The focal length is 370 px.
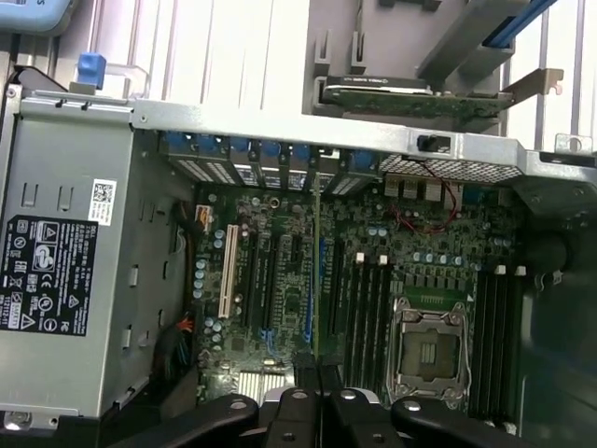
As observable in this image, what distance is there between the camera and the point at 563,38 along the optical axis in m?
0.400

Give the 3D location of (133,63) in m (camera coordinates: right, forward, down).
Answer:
(-0.170, 0.378, -0.172)

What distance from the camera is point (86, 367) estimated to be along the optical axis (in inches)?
7.98

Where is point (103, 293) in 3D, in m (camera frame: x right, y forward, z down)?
(-0.110, 0.205, 0.037)

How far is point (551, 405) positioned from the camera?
1.029ft

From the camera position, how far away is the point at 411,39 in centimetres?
38.2

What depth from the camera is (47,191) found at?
0.676ft

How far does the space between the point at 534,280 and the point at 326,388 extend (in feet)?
1.033

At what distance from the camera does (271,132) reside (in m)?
0.208

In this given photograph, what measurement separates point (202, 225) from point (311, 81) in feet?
0.614

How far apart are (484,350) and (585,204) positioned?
167mm

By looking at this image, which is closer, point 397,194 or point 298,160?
point 298,160

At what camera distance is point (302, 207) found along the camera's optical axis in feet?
1.176

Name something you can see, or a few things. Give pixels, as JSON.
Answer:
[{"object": "ram", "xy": [317, 281]}]

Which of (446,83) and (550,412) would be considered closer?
(550,412)

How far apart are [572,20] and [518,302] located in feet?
1.044

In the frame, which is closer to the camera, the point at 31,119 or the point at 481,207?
the point at 31,119

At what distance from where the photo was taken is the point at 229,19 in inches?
15.18
